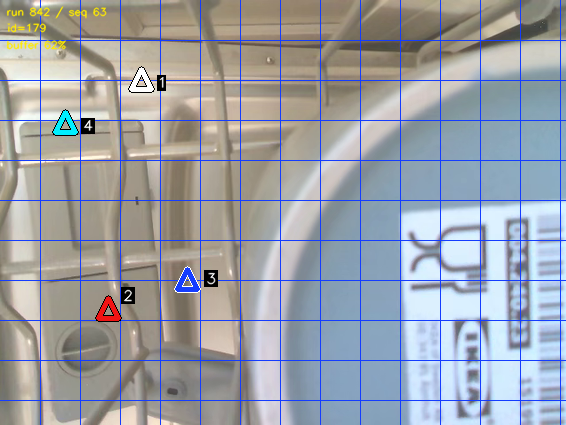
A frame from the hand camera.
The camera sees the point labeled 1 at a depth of 383 mm.
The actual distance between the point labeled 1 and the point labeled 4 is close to 62 mm.
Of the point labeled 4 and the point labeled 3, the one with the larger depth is the point labeled 3.
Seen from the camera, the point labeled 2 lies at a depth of 371 mm.
